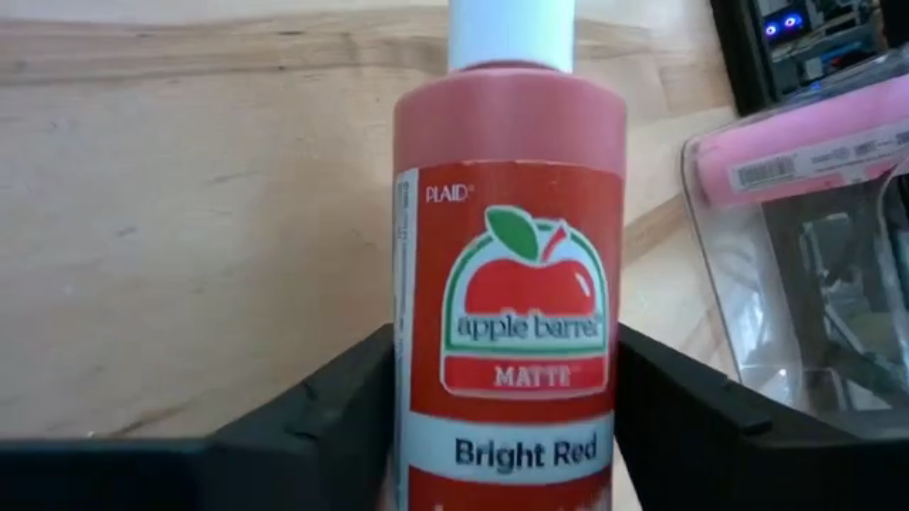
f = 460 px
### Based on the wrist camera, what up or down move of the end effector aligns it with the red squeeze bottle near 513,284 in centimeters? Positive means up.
+2.7

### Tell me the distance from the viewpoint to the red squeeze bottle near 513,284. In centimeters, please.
7.3

